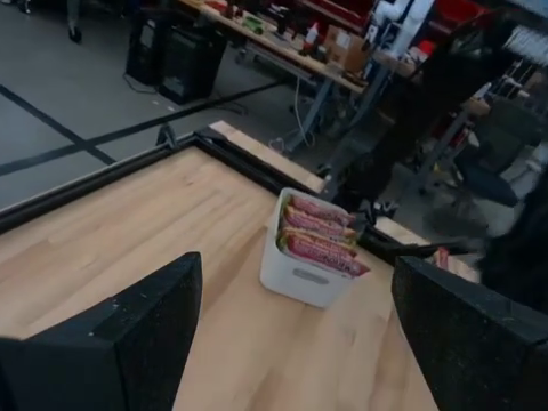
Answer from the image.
> distance the point at (78, 97) and the point at (520, 58)
[A] 5.6 ft
[B] 9.0 ft
[C] 3.4 ft
[D] 2.1 ft
B
> Identify the one closer to the camera: the point at (520, 58) or the point at (191, 45).
[A] the point at (520, 58)
[B] the point at (191, 45)
A
> What is the direct line distance between the point at (220, 105) and the point at (255, 111)?
[A] 1.2 ft
[B] 0.7 ft
A
